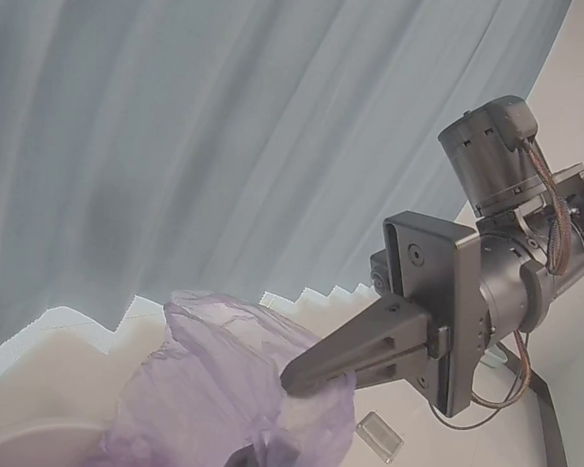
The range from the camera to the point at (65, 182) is 420 mm.
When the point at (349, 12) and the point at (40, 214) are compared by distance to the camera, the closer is the point at (40, 214).
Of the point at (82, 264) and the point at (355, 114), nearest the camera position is the point at (82, 264).
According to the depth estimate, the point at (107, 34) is 353 mm from the camera.
